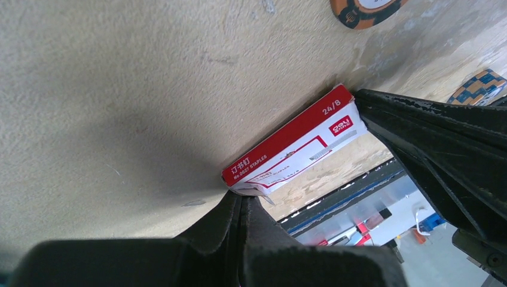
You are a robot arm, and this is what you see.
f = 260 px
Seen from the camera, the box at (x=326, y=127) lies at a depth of 11.2cm.
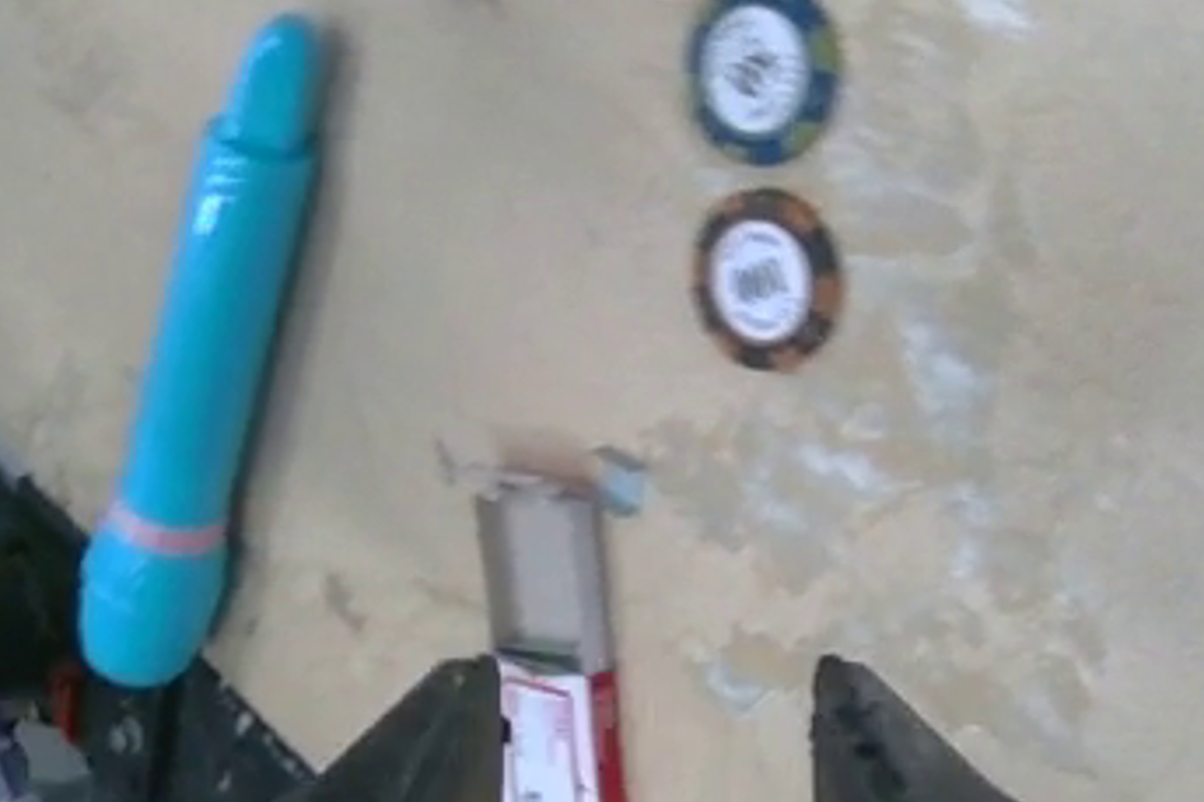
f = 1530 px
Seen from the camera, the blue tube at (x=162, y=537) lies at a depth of 48.5cm.
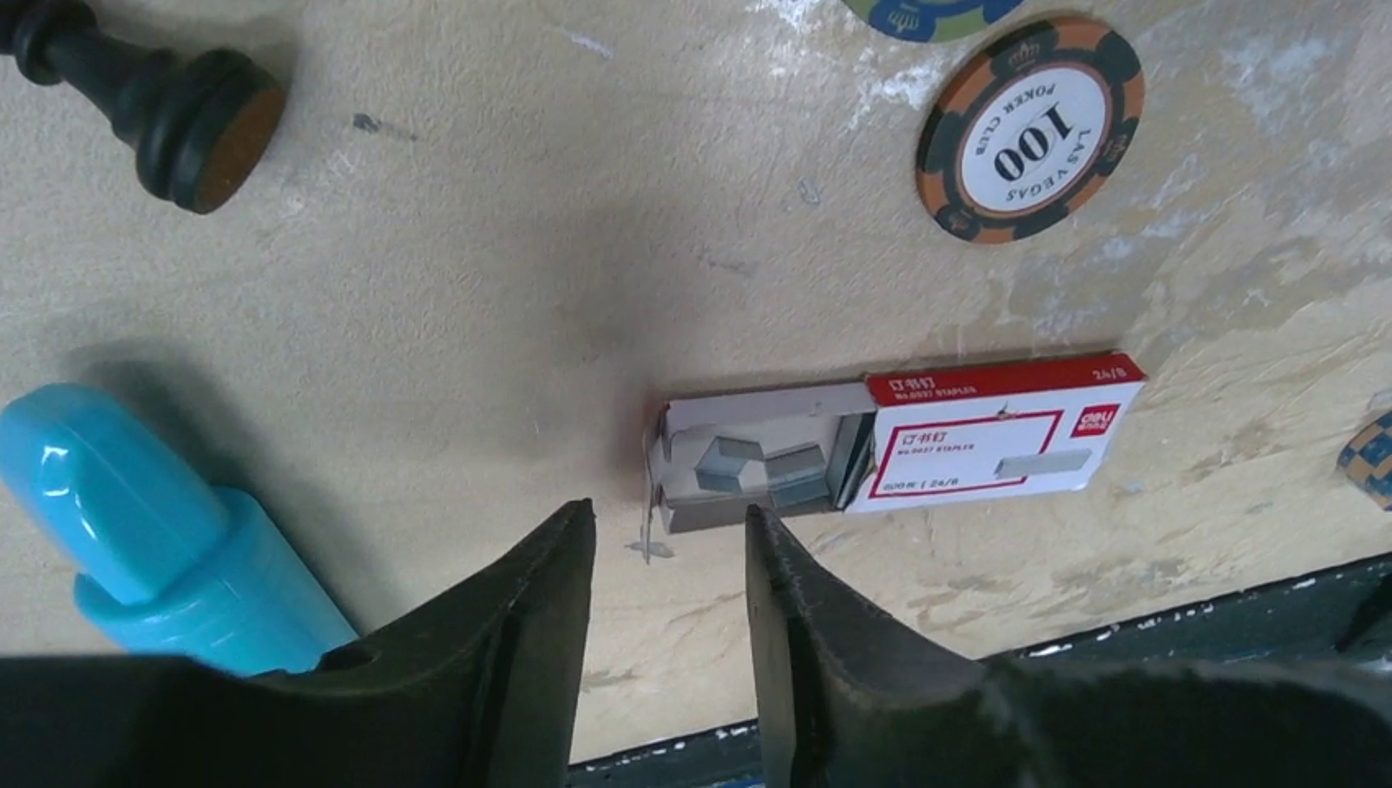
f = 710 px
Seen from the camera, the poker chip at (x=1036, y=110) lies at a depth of 11.8cm.
